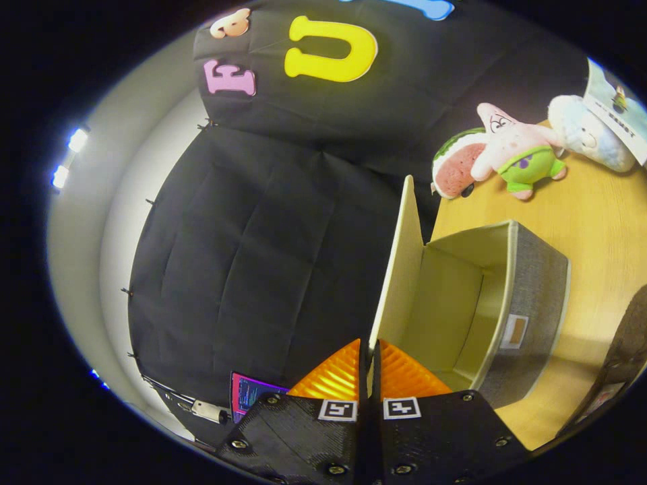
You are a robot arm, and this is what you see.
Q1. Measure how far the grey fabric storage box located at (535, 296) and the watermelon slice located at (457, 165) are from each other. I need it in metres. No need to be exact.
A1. 0.44 metres

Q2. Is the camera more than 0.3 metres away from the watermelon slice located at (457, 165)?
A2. yes

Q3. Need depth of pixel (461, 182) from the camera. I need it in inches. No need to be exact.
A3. 19 inches

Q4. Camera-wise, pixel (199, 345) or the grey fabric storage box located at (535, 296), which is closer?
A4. the grey fabric storage box located at (535, 296)

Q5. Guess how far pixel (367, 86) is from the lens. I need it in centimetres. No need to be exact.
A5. 53 centimetres

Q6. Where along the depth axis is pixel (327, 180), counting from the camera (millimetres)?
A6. 1084 millimetres

